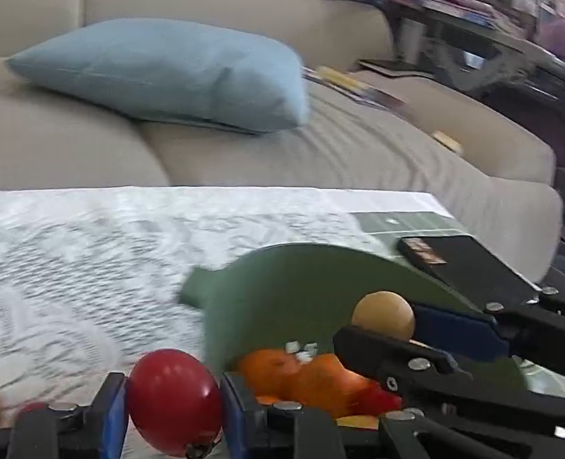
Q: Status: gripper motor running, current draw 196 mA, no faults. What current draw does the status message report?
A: The reported current draw is 196 mA.
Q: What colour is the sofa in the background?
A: Beige
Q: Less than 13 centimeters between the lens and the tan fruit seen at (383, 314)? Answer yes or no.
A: No
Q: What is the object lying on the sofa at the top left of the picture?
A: It is a light blue cushion.
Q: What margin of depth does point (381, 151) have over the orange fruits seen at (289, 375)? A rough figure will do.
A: 61 centimeters
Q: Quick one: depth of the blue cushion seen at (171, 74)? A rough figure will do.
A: 71 centimeters
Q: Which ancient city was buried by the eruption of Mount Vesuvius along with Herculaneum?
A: Pompeii
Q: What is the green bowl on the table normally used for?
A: Holding food
